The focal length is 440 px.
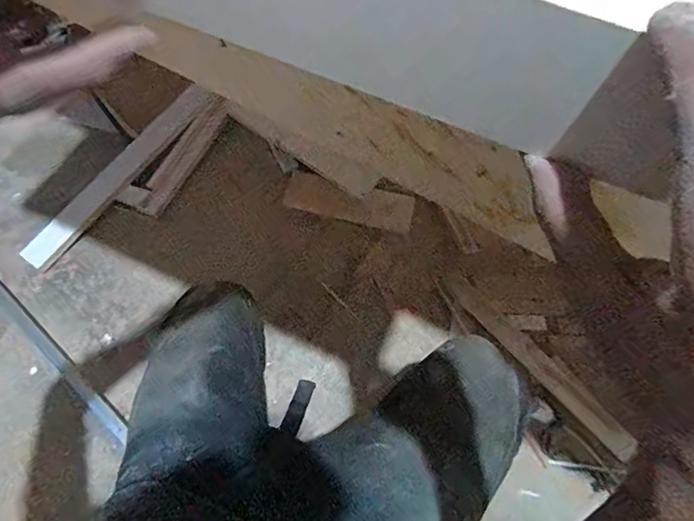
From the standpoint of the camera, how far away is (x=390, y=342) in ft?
2.952

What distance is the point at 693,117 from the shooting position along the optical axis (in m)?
0.110

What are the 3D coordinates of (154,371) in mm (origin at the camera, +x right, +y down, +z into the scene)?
(-262, 151, 583)

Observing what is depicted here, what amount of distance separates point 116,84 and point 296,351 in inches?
30.47

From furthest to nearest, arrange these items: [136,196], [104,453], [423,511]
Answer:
1. [136,196]
2. [104,453]
3. [423,511]

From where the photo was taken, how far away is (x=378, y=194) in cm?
101.3

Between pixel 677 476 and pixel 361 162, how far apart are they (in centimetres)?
89.9

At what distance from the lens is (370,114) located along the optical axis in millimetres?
964

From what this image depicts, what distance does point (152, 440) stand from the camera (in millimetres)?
521

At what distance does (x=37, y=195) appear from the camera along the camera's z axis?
1.011 meters

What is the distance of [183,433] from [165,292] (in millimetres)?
427

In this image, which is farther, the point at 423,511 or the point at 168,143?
the point at 168,143

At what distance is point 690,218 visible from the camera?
0.354 feet

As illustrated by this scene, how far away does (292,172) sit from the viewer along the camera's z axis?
1031 millimetres

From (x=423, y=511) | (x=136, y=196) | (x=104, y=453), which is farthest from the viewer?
(x=136, y=196)

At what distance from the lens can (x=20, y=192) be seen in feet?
3.288

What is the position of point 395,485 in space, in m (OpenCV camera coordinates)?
(0.052, 0.242, 0.474)

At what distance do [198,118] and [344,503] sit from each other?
34.24 inches

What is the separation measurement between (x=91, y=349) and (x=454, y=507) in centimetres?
72.0

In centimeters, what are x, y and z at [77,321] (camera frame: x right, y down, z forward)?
(-54.7, 12.3, 86.0)

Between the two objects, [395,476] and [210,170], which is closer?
[395,476]

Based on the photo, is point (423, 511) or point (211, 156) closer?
point (423, 511)

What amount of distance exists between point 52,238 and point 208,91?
0.476 m
